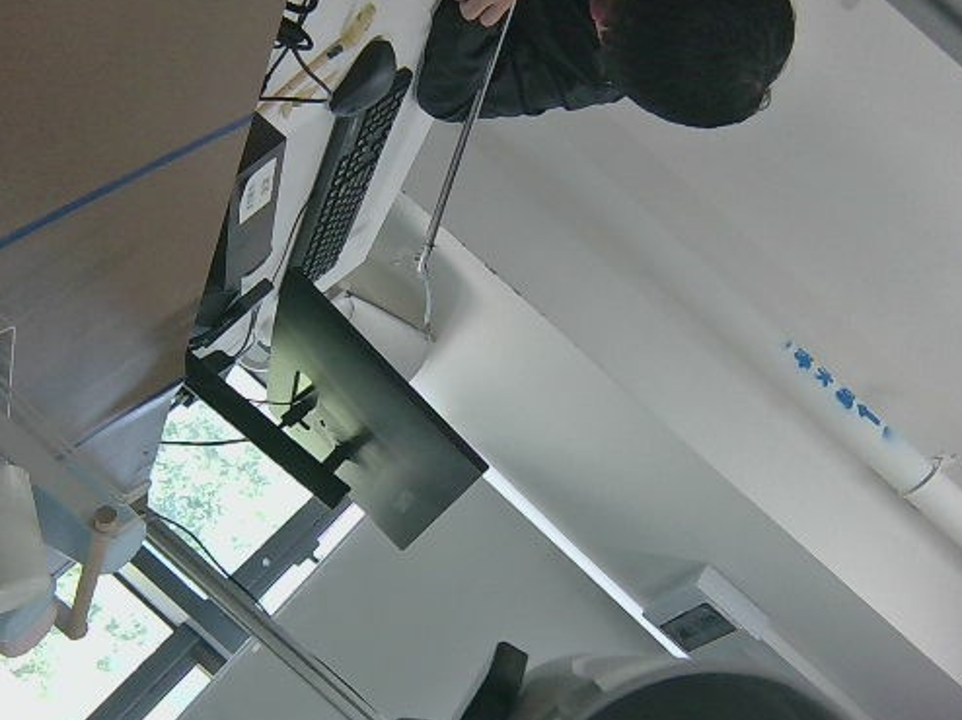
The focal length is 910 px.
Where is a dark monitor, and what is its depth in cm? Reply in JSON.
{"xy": [355, 413], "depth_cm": 112.6}
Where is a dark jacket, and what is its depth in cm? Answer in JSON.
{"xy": [550, 69], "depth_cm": 132.0}
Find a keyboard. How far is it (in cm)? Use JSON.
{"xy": [359, 137], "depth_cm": 123.3}
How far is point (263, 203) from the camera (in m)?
1.002
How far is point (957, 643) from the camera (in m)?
2.395
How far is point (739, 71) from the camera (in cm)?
106.0
